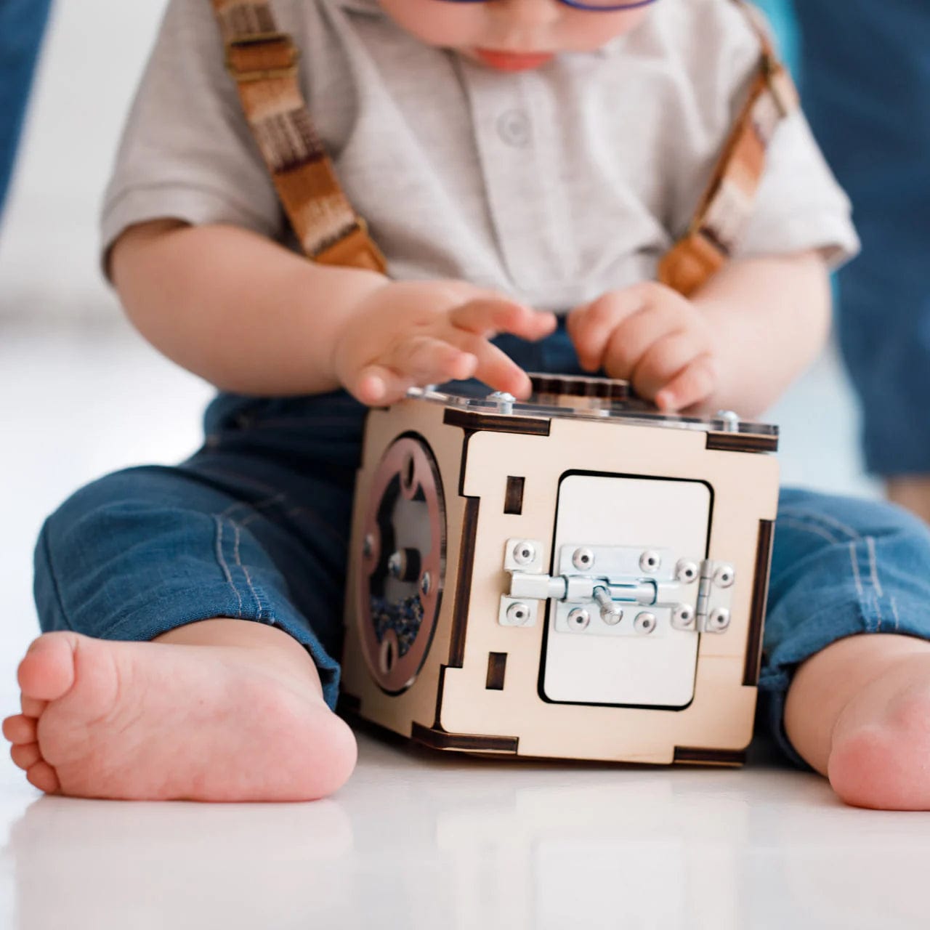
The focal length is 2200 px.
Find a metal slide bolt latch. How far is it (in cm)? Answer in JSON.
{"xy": [615, 588], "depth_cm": 72.8}
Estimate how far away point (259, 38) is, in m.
0.872
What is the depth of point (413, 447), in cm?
76.1
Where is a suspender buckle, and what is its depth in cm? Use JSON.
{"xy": [261, 57], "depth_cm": 87.2}
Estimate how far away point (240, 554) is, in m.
0.779
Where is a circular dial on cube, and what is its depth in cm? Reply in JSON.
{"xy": [401, 564], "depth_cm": 75.9}
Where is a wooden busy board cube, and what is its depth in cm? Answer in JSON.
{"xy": [561, 577], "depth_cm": 72.4}
